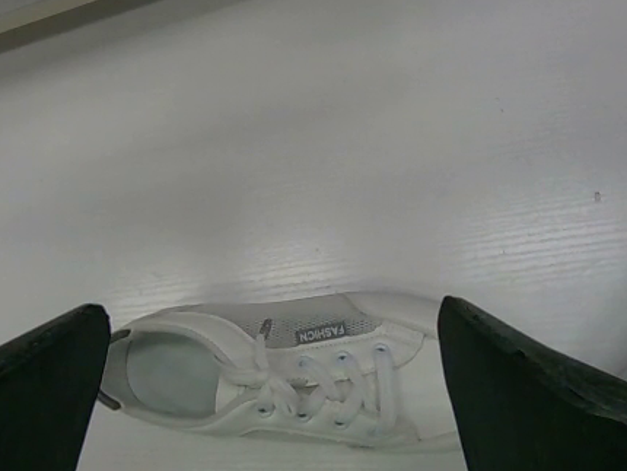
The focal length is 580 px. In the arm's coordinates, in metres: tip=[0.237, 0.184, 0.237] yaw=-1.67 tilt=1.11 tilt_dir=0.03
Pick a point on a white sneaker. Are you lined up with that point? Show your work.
White sneaker: pixel (341, 369)
Going straight down, the gripper lands at: (361, 343)
Gap right in the image ≈ -0.010 m
Gap up in the image ≈ -0.013 m
Image right, in the arm's axes = (cos(yaw), sin(yaw)) = (cos(-1.67), sin(-1.67)) = (-0.099, -0.995)
Image up, in the arm's axes = (-sin(yaw), cos(yaw)) = (0.995, -0.099)
Move = gap right × image right + gap up × image up = -0.010 × (-0.099, -0.995) + (-0.013) × (0.995, -0.099) = (-0.012, 0.011) m
Goal = tip + move = (0.237, 0.184) + (-0.012, 0.011) = (0.225, 0.195) m
Length of the move = √((-0.012)² + 0.011²) = 0.016 m
Lined up (within 0.02 m)? 0.016 < 0.02, so yes
